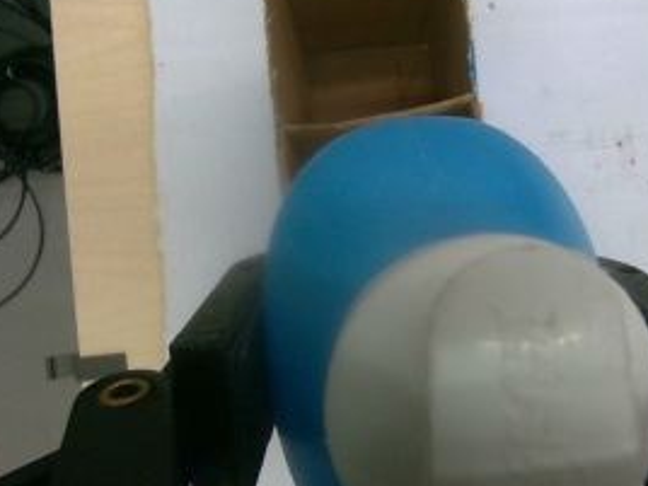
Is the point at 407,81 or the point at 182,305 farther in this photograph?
the point at 182,305

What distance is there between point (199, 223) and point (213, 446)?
0.39 metres

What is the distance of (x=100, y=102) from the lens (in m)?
0.48

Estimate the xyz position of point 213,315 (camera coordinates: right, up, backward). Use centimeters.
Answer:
(-1.7, -1.1, -8.3)

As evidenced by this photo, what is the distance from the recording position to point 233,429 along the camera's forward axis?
76 millimetres

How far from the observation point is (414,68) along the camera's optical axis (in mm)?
415

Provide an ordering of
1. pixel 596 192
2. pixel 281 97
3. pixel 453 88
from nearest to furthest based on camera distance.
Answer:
1. pixel 281 97
2. pixel 453 88
3. pixel 596 192

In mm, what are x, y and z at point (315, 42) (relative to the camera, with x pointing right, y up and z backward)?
(-5, 152, -403)

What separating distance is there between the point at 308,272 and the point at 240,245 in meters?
0.37

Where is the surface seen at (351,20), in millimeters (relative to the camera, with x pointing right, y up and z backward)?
(21, 157, -374)

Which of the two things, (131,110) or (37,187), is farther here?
(37,187)

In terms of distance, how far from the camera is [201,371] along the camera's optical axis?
0.07 metres

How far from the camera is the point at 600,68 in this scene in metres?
0.40

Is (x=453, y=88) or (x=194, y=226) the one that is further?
(x=194, y=226)

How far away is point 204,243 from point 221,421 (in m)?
0.39

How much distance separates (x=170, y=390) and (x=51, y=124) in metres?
1.29

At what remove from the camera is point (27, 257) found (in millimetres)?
1230

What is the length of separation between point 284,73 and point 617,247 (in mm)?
288

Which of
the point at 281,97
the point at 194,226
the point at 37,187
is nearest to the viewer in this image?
the point at 281,97

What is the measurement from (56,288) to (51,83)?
447 mm

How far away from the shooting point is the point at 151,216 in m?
0.47

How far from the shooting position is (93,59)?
48.1 centimetres

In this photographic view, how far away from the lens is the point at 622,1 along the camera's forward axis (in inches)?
15.84
